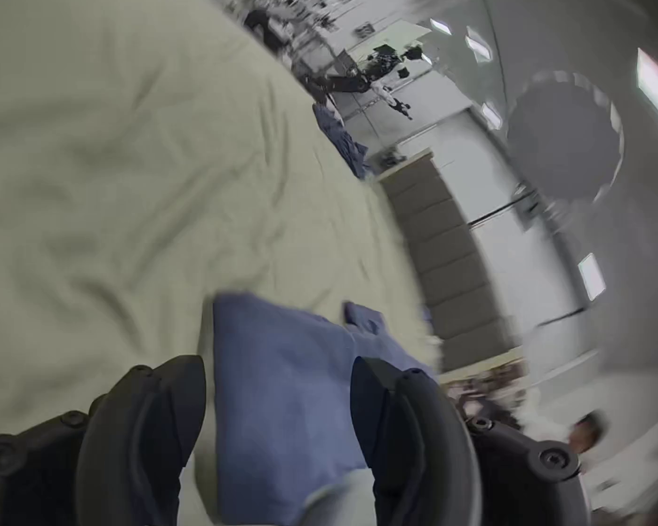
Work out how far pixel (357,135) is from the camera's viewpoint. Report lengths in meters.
3.364m from the camera.
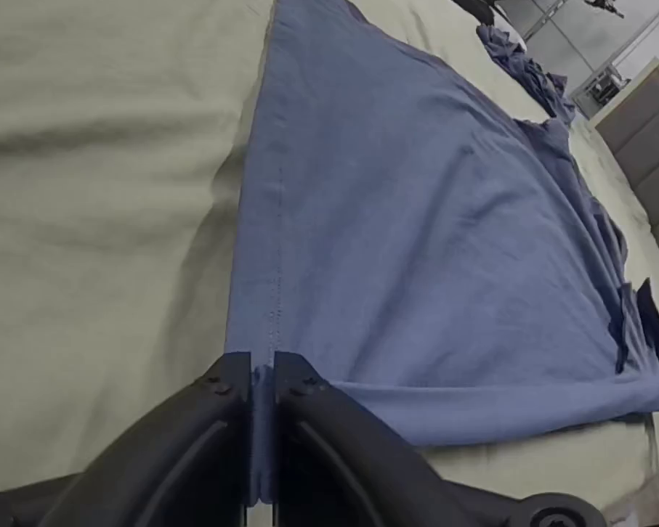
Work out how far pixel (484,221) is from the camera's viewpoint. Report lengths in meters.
0.310m from the camera.
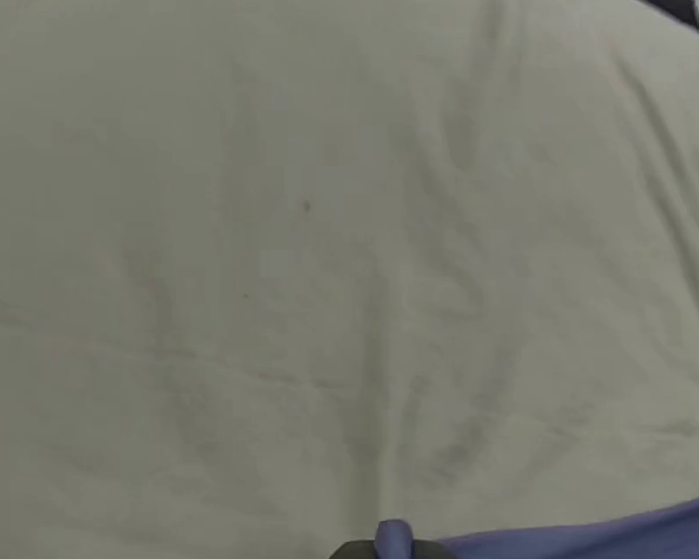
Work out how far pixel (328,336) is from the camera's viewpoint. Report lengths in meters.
0.172m from the camera.
